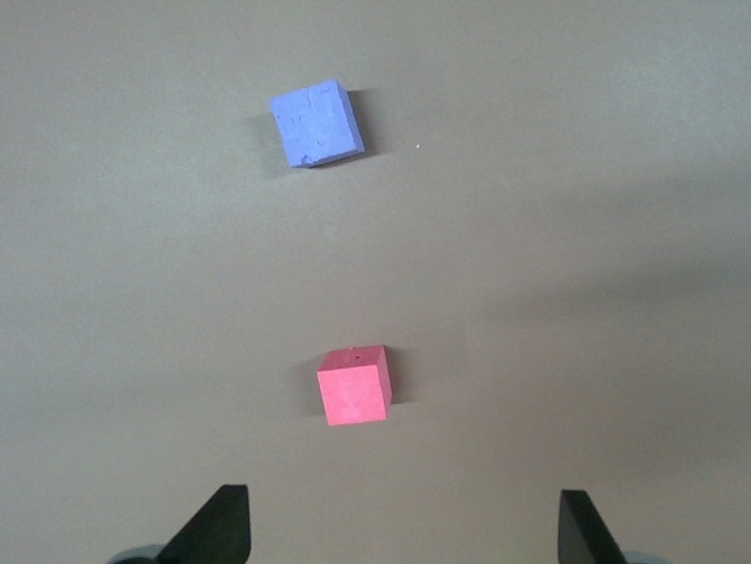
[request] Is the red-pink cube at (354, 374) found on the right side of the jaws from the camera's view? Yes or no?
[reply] No
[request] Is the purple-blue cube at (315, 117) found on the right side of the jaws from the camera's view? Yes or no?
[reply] No
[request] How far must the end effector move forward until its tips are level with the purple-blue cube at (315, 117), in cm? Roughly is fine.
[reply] Measured along the approach axis, the fingertips are short of the purple-blue cube at (315, 117) by 31 centimetres.
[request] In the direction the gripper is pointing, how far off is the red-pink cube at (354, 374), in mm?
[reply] In the pointing direction, the distance still to close between the jaws and the red-pink cube at (354, 374) is 348 millimetres.
